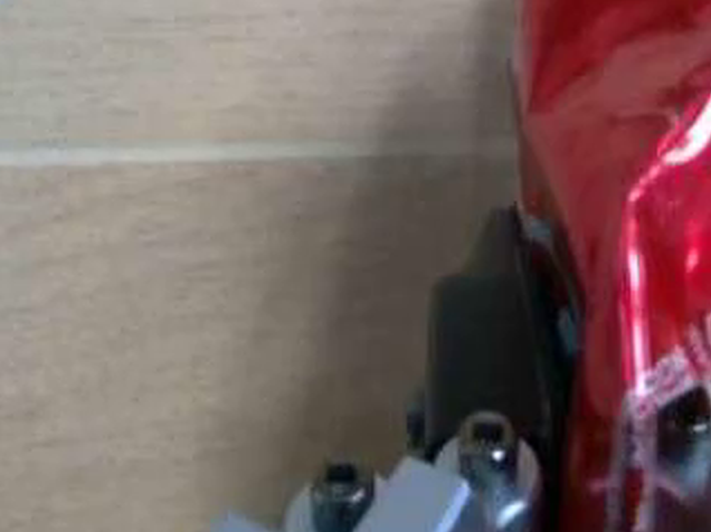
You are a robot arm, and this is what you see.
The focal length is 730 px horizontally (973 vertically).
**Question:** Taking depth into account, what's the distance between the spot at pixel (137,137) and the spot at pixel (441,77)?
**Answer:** 8 centimeters

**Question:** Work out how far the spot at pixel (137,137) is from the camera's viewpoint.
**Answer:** 19 centimeters

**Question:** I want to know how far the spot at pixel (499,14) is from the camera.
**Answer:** 17 centimeters

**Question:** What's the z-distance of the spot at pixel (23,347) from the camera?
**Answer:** 18 centimeters

